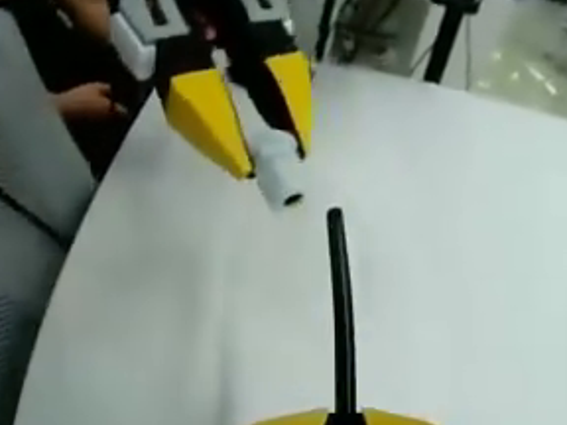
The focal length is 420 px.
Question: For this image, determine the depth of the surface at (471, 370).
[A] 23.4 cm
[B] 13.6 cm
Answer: A

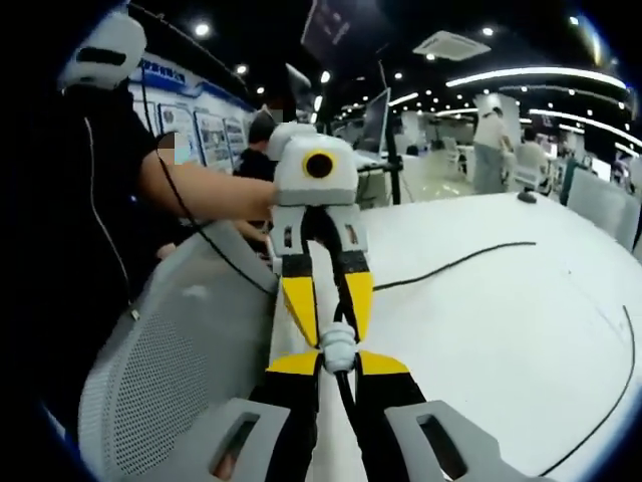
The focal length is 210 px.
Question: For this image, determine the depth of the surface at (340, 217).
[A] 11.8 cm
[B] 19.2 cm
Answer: B

